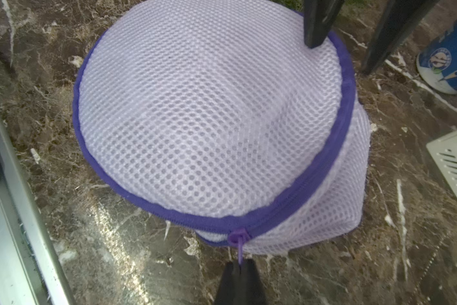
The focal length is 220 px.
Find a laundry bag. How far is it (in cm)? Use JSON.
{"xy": [223, 126], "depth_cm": 10.5}
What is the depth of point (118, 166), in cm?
10.8
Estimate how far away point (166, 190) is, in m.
0.102
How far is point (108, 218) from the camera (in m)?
0.183
